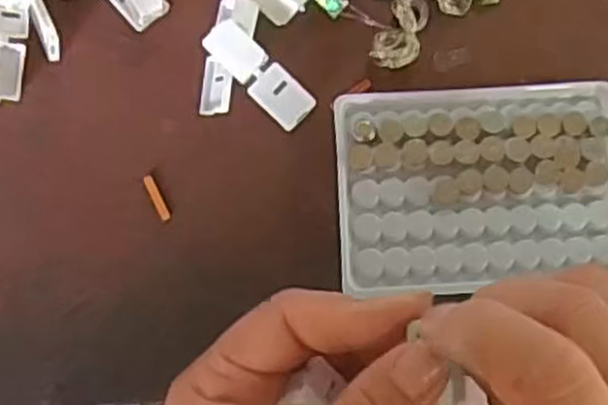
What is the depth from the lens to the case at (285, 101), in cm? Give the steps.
Edges: (258, 73), (304, 119)
Real span across the view ≈ 3.0 cm
Span in pixels = √((304 − 258)² + (119 − 73)²) = 65 px
Focal length ≈ 770 px
Distance from the camera = focal length × real span ÷ span in pixels = 770 × 3.0 ÷ 65 = 35.5 cm
